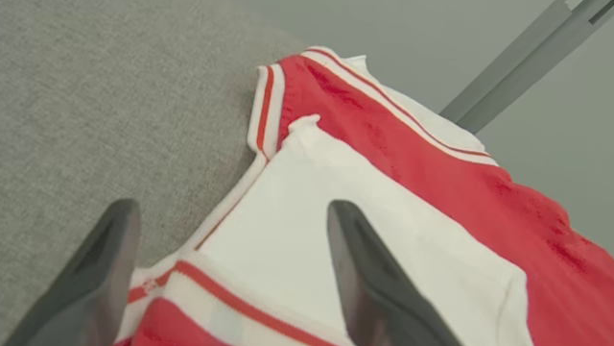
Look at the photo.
From the camera's viewpoint, the closer of the spot at pixel (x=333, y=123) and the spot at pixel (x=87, y=176) is the spot at pixel (x=87, y=176).
From the camera's viewpoint, the closer of the spot at pixel (x=488, y=258) and the spot at pixel (x=192, y=125) is the spot at pixel (x=192, y=125).
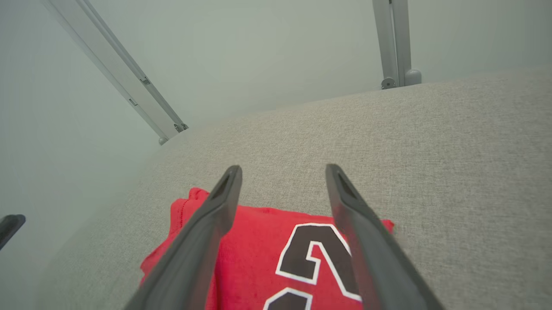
From the camera's viewpoint, the closer of the spot at pixel (x=143, y=197) and the spot at pixel (x=105, y=131) is the spot at pixel (x=143, y=197).
From the camera's viewpoint, the closer of the spot at pixel (x=349, y=199) and the spot at pixel (x=431, y=31) is the spot at pixel (x=349, y=199).
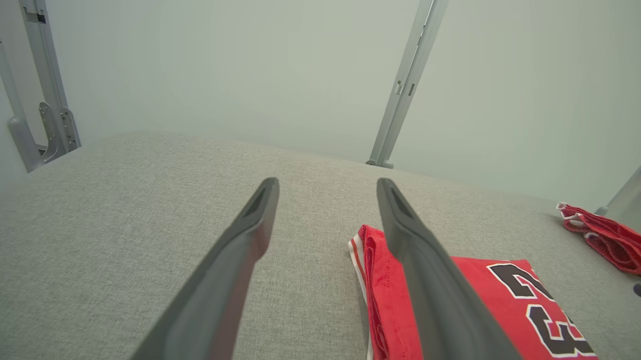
From the camera's viewpoint, the closer of the spot at pixel (x=228, y=185) and the spot at pixel (x=399, y=15) is the spot at pixel (x=228, y=185).
From the camera's viewpoint, the closer of the spot at pixel (x=85, y=311) and the spot at pixel (x=393, y=51) is the spot at pixel (x=85, y=311).
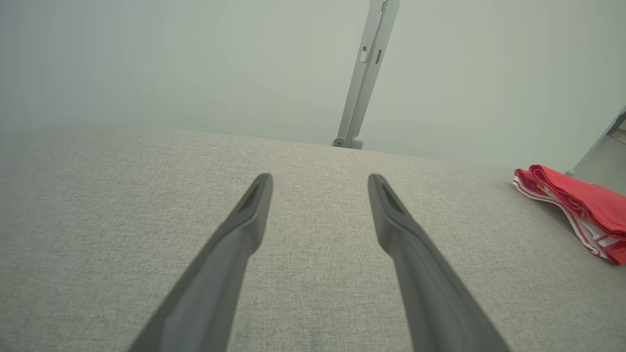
From the camera's viewpoint, the closer of the spot at pixel (x=152, y=238) and the spot at pixel (x=244, y=77) is the spot at pixel (x=152, y=238).
From the camera's viewpoint, the closer of the spot at pixel (x=540, y=247) and the spot at pixel (x=89, y=290) is the spot at pixel (x=89, y=290).
